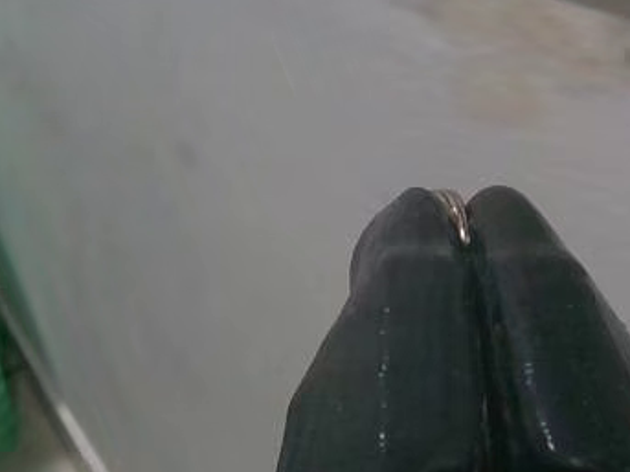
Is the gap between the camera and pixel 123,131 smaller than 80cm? Yes
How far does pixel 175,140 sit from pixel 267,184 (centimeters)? 11.0
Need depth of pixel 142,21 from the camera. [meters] 0.455
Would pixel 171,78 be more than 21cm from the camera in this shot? Yes
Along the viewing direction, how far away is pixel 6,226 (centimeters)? 102.5
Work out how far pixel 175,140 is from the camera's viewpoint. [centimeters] 46.6
